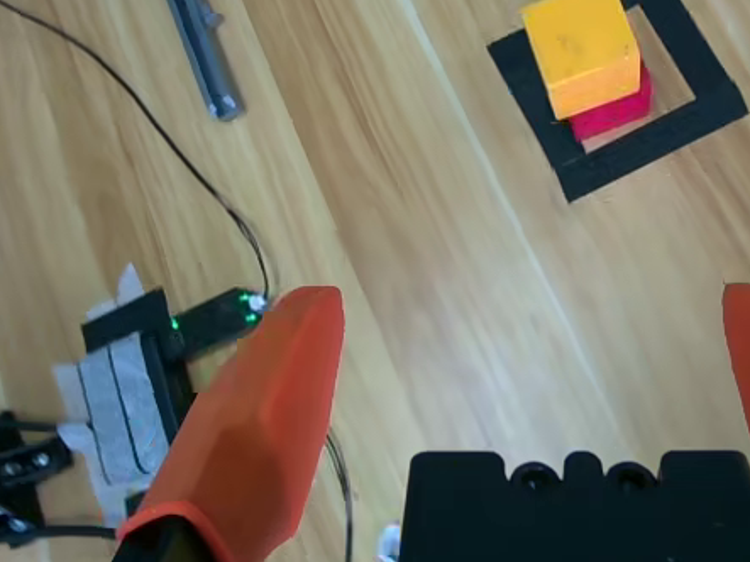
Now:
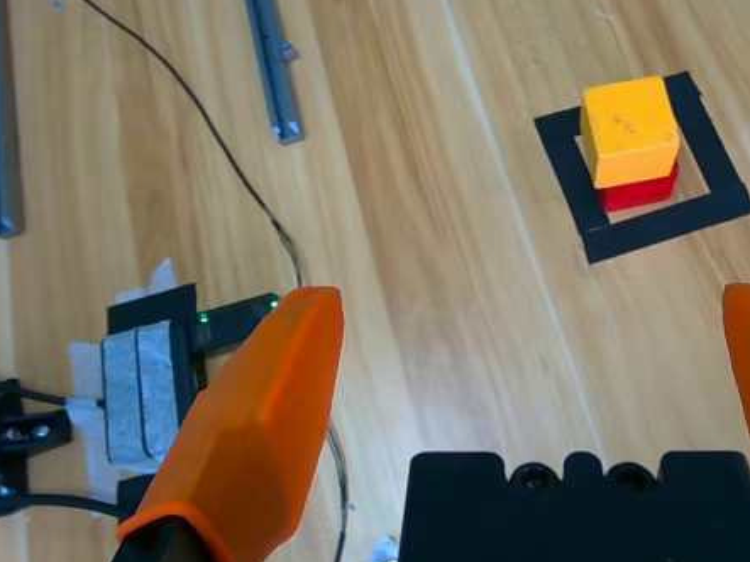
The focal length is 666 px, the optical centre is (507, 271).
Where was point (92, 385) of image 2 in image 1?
[81, 407]
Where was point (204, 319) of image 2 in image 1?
[175, 324]
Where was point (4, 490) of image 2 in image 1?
[19, 523]
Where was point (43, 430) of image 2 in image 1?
[43, 459]
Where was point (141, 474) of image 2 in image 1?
[140, 491]
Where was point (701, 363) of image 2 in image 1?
[705, 294]
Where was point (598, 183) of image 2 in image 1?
[558, 114]
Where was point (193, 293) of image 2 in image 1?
[162, 298]
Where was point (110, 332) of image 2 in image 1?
[88, 351]
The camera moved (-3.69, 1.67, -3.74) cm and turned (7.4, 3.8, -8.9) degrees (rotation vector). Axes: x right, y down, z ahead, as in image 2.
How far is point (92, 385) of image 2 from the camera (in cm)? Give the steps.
Same point in image 1: (81, 407)
Lens distortion: small
Without the rotation = (81, 407) rotated by (-7.4, -3.8, 8.9) degrees = (-23, 430)
Parallax in x = -23 - 92 = -115 px
Pixels from centre = -23 - 507 = -530 px
Depth = (focal length · move right - pixels from centre · move ahead) / parallax = (666 · (-3.69) - (-530) · (-3.74)) / (-115) = (-2457.54 - 1982.2) / (-115) = -4439.74 / (-115) = 38.6 cm
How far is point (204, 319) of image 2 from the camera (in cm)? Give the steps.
Same point in image 1: (175, 324)
Lens distortion: small
Without the rotation = (175, 324) rotated by (-7.4, -3.8, 8.9) degrees = (101, 356)
Parallax in x = 101 - 204 = -103 px
Pixels from centre = 101 - 507 = -406 px
Depth = (focal length · move right - pixels from centre · move ahead) / parallax = (666 · (-3.69) - (-406) · (-3.74)) / (-103) = (-2457.54 - 1518.44) / (-103) = -3975.98 / (-103) = 38.6 cm
